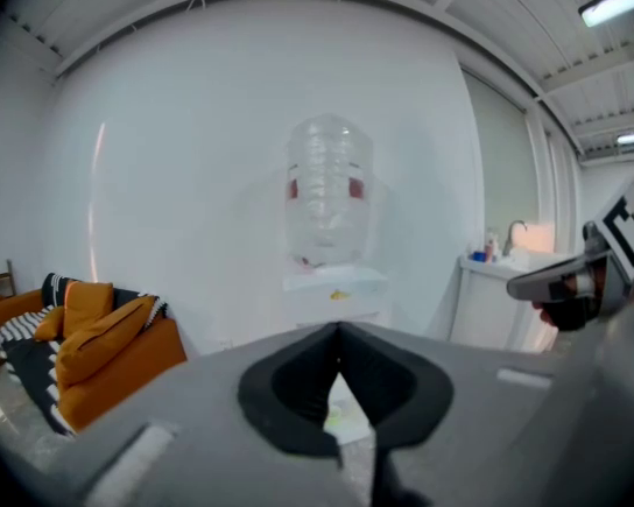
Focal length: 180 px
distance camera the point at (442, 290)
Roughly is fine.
Roughly 91 cm.
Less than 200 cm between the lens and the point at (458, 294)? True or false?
True.
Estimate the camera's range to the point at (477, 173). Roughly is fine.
Roughly 81 cm.
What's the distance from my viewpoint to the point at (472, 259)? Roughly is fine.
Roughly 82 cm.
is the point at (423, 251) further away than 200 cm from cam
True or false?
False.
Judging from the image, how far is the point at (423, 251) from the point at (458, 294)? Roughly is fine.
Roughly 43 cm.
